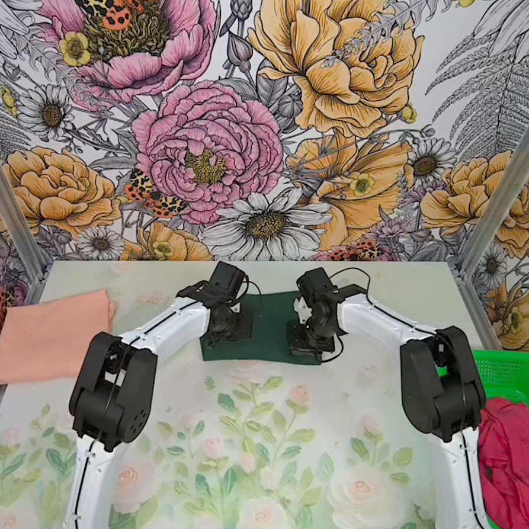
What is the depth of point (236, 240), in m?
1.214
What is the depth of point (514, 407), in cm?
93.8
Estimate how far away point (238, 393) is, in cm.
99.2
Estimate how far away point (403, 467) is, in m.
0.888
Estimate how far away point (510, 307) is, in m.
1.093
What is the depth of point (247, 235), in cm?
120.3
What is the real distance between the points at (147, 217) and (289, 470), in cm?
69.8
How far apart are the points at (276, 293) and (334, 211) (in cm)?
25.5
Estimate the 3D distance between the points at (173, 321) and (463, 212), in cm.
87.1
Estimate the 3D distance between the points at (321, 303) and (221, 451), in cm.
36.4
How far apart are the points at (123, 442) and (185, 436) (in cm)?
35.9
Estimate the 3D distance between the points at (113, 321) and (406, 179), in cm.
79.0
